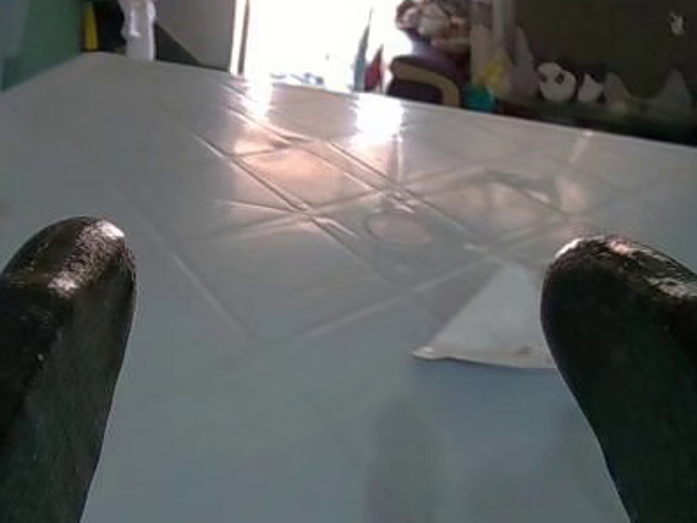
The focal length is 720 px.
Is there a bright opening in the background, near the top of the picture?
Yes, there is a very bright opening at the top.

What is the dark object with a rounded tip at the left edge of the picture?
It is one of the gripper's fingers.

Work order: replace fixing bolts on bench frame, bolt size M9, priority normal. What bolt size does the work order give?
The work order gives a bolt size of M9.

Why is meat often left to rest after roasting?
Resting lets the juices settle back into the meat, so fewer run out when it is cut.

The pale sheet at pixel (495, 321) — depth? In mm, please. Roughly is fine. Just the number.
387

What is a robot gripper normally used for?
Grasping and holding things

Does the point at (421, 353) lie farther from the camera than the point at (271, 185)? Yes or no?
no

